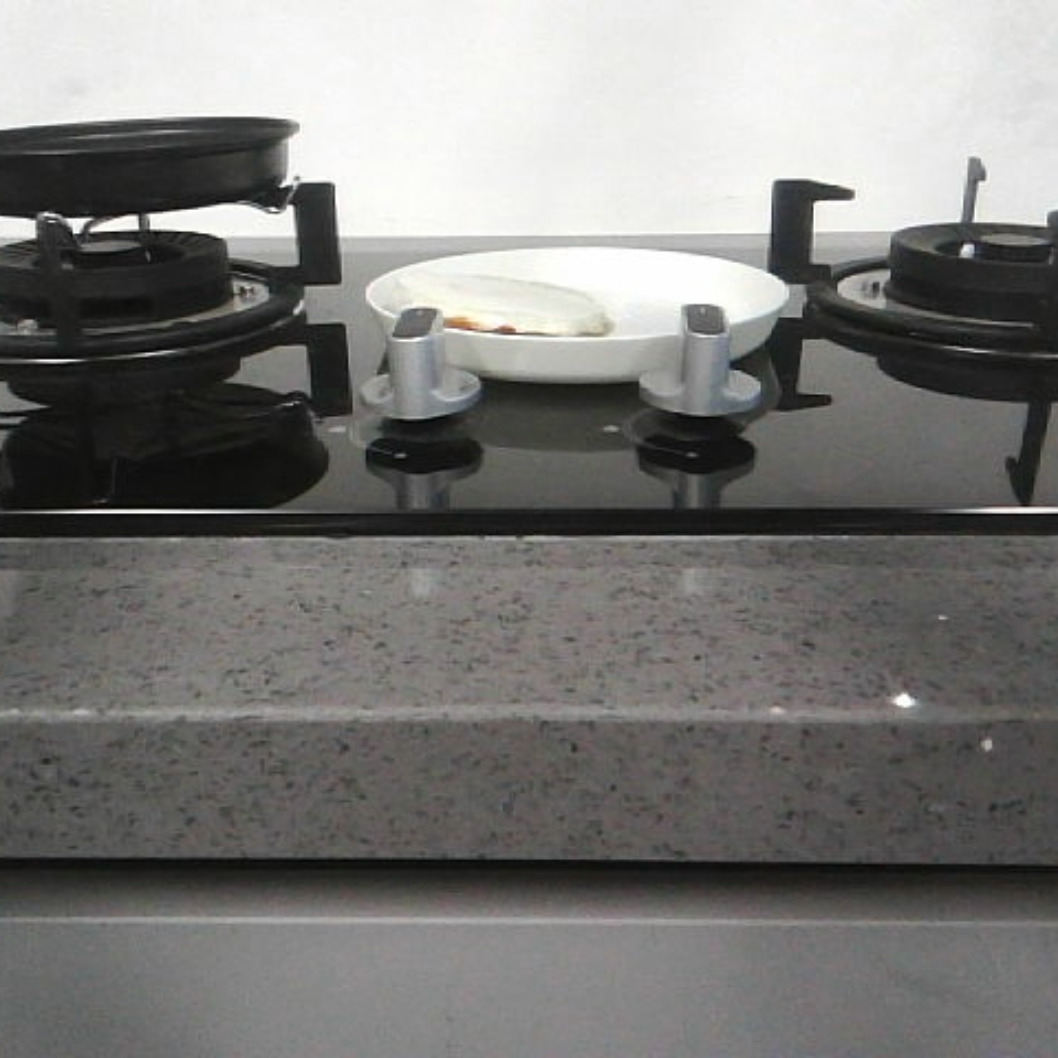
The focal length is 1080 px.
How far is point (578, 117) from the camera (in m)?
0.76
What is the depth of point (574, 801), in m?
0.24
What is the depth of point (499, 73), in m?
0.75
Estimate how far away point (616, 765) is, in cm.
23.6
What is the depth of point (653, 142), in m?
0.76
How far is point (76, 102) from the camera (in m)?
0.76
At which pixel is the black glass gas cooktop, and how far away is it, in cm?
(552, 444), 41.1 cm
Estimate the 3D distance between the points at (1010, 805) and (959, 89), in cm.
65.4
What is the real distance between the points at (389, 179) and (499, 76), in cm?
10.5
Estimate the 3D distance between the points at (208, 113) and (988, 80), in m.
0.54
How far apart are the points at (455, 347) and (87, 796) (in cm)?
22.3
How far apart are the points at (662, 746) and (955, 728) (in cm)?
6.2
